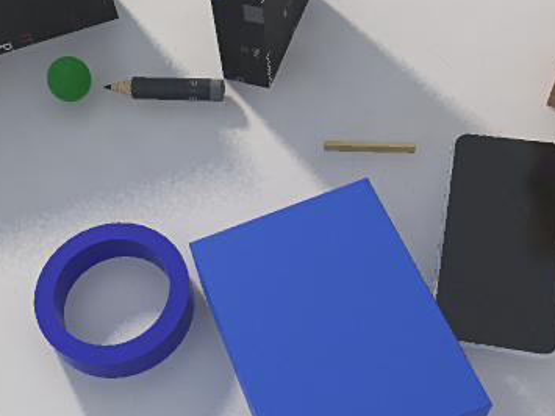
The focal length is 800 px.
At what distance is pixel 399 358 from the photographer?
0.426 meters

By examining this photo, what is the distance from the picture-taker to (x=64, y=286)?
20.53 inches

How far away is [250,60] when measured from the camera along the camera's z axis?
59.2cm

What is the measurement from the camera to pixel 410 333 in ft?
1.423

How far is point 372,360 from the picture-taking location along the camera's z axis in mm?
426

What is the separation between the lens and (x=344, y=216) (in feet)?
1.560

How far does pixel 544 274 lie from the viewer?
50.9cm

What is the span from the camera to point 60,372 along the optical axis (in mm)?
498
